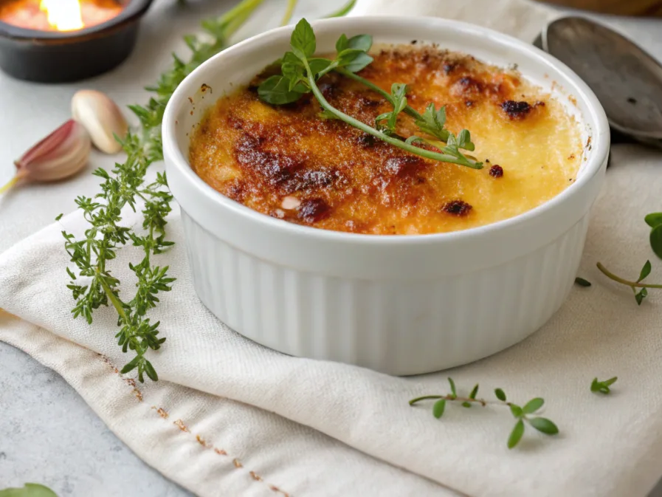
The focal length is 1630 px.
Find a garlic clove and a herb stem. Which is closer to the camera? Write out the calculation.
Garlic clove: at (100, 119), depth ≈ 48.1 cm
Herb stem: at (379, 133), depth ≈ 39.8 cm
Depths: 39.8 < 48.1
Answer: herb stem
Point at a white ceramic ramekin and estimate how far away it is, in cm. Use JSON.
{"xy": [383, 271], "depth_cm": 37.0}
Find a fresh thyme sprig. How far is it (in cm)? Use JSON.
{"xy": [147, 199], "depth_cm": 43.4}
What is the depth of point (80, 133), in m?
0.474
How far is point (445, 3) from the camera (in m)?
0.509
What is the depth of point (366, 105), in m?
0.425
